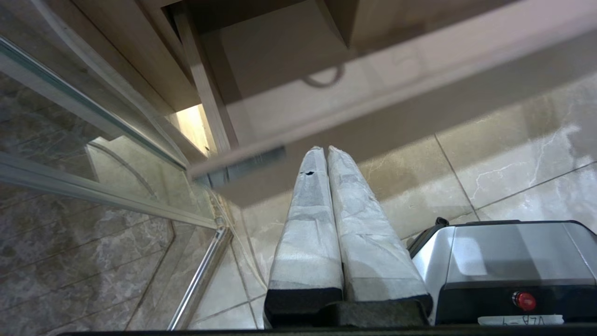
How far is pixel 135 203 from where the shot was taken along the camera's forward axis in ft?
1.130

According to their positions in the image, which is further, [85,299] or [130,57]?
[85,299]

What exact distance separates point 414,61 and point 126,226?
641mm

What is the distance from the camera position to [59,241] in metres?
0.648

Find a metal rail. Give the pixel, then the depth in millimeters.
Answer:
(107, 198), 300 millimeters

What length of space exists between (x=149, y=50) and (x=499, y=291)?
0.589m

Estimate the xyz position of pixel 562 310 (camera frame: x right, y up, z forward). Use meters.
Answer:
(0.382, -0.203, 0.438)

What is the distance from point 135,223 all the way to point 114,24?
0.429m

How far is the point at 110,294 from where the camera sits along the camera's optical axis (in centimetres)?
60.7

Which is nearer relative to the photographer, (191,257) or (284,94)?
(284,94)

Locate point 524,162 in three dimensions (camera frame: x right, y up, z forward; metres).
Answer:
(0.524, 0.017, 0.700)

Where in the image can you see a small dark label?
(247, 163)

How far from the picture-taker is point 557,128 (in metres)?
0.723

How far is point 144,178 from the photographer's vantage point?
15.15 inches

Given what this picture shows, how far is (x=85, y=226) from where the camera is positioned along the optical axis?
645mm

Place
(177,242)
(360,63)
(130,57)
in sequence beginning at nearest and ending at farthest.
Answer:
(130,57), (360,63), (177,242)

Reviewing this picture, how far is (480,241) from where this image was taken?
0.435 meters

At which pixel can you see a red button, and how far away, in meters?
[524, 299], 0.437 meters

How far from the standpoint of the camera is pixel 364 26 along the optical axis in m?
0.474

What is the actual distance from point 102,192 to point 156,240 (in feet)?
1.226
